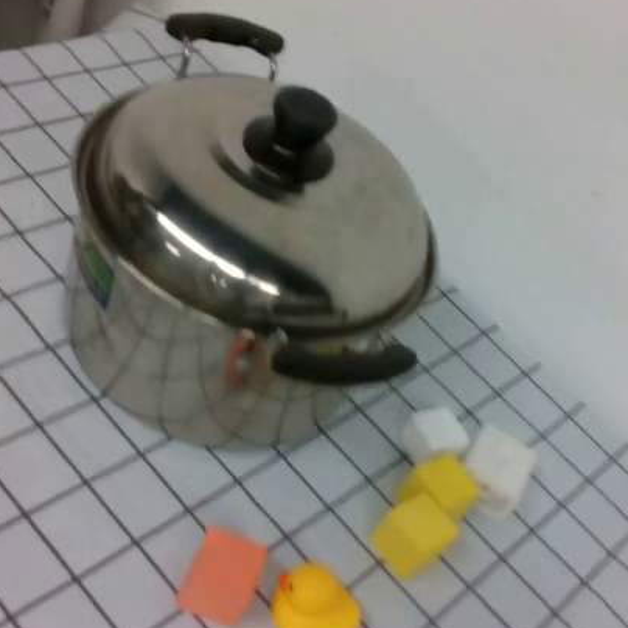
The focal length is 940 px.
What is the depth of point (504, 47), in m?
0.704
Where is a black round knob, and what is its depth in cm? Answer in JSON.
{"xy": [285, 142], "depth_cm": 53.4}
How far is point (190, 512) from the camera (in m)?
0.584
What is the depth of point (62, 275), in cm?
66.1
